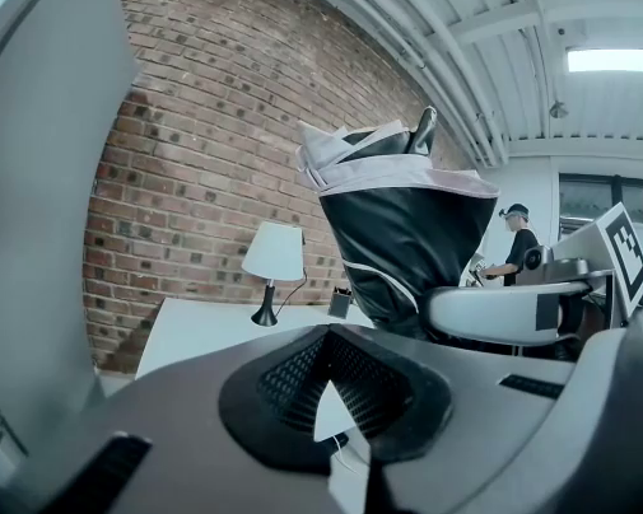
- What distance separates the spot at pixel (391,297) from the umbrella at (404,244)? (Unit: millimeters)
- Best guess: 28 millimeters.
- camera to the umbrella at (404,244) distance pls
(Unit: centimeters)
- Its depth is about 9.3 centimeters.
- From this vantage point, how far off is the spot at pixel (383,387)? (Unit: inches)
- Roughly 2.8 inches.
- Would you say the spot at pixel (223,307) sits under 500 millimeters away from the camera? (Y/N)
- N.
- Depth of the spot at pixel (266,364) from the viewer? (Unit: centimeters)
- About 7.0 centimeters from the camera.
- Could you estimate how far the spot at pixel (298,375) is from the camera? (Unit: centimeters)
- It's 8.4 centimeters away.
